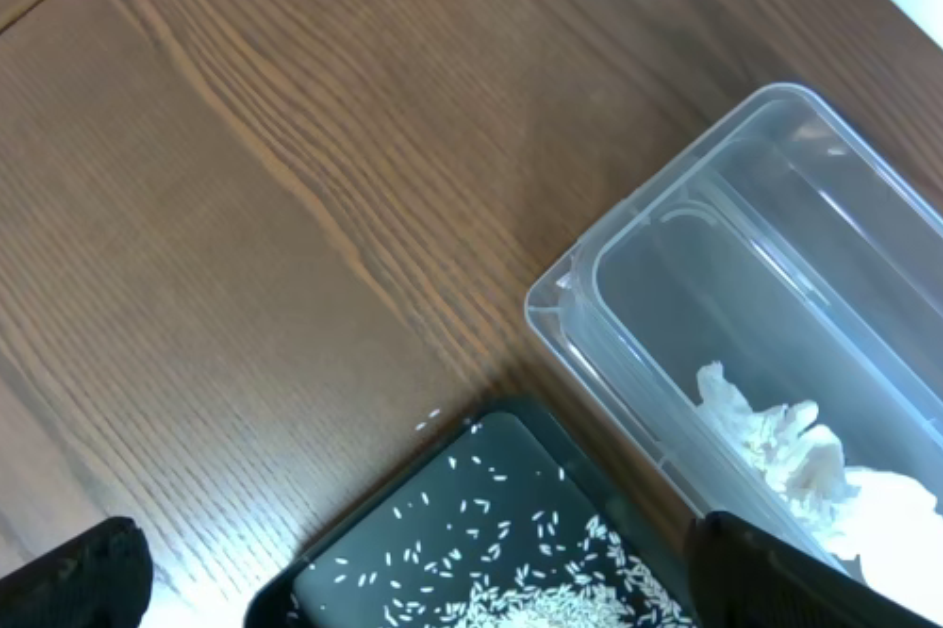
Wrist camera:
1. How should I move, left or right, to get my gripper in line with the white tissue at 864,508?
Easy: right.
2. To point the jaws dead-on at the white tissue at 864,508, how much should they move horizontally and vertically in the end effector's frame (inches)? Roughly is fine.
Move 9 in right and 5 in down.
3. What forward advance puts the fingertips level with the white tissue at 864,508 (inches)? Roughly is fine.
The white tissue at 864,508 is 6 in ahead.
